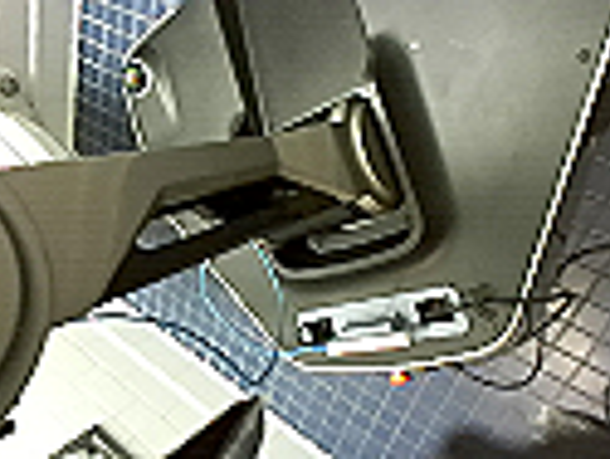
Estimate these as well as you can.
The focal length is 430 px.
Seen from the camera, the surface at x=597, y=192 lies at a depth of 62.6cm.
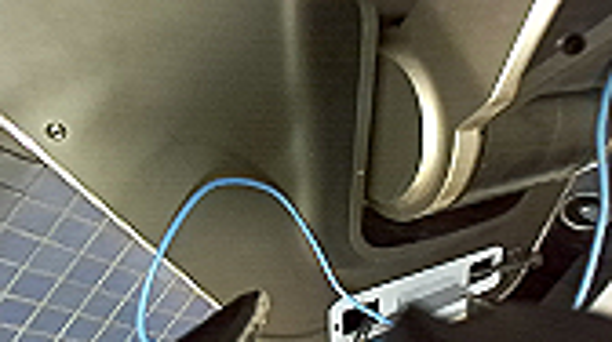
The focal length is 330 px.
Seen from the camera, the surface at x=114, y=110 lies at a depth of 18.7cm.
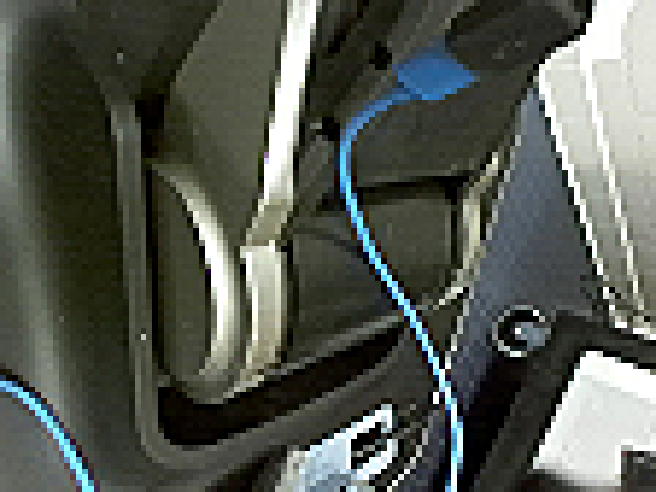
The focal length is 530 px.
Seen from the camera, the surface at x=79, y=442 lies at a depth of 25.5cm.
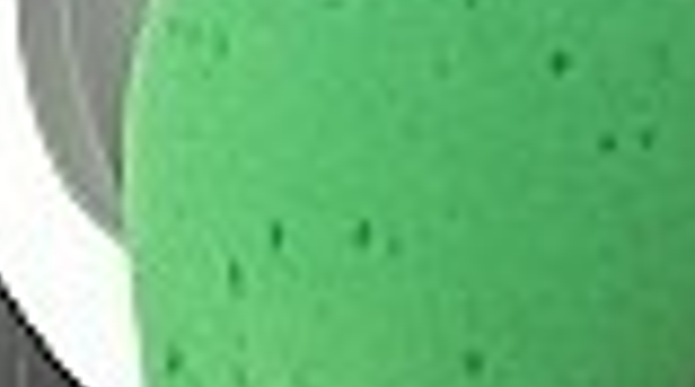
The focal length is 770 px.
Seen from the camera, the surface at x=101, y=39 lies at a depth of 43.0cm.
